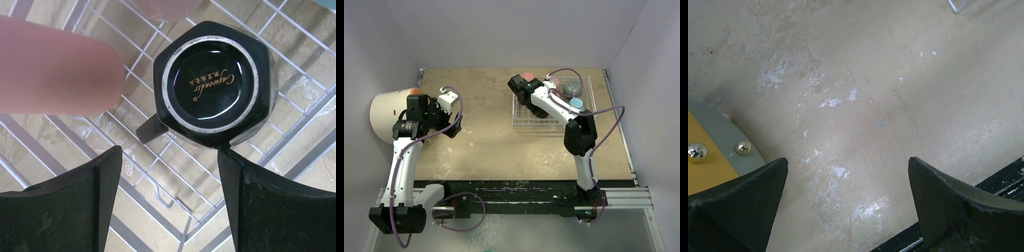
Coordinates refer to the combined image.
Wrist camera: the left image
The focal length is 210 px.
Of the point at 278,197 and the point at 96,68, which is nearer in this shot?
the point at 278,197

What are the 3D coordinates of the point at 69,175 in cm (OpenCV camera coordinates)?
(-4.6, 2.1, 9.2)

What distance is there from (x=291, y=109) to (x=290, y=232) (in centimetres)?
20.7

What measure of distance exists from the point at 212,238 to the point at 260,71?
256mm

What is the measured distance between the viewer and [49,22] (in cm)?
29.3

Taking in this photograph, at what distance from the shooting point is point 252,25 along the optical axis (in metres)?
0.23

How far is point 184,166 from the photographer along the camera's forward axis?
275mm

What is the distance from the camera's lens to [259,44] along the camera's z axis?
0.324 feet

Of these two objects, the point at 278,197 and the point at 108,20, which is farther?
the point at 108,20

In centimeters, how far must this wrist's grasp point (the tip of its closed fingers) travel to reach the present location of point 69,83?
9.6

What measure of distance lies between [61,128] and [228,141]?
0.704 feet

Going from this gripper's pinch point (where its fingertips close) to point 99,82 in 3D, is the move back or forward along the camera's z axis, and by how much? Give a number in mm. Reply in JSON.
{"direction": "forward", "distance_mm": 42}

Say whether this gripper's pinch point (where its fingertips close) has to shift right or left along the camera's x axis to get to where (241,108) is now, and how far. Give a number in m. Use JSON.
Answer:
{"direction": "right", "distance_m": 0.036}

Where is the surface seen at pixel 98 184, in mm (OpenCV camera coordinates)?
(-36, 28, 102)

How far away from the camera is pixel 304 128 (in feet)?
0.77

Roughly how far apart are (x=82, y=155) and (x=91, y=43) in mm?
181

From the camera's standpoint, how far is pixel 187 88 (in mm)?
109

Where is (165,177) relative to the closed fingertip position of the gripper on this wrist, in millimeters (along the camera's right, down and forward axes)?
(-6, 51, 134)

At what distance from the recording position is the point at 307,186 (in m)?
0.08

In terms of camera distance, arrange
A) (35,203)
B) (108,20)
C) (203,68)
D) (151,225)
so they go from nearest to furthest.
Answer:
(35,203)
(203,68)
(108,20)
(151,225)

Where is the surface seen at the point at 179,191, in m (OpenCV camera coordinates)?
(0.011, 0.086, 0.282)

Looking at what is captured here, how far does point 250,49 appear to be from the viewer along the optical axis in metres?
0.10

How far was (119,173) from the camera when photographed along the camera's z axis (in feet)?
0.47

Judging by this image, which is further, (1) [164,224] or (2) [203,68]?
(1) [164,224]

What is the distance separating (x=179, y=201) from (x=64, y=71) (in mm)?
214

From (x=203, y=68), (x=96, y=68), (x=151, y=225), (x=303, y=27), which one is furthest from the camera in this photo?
(x=151, y=225)

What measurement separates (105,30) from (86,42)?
0.330ft
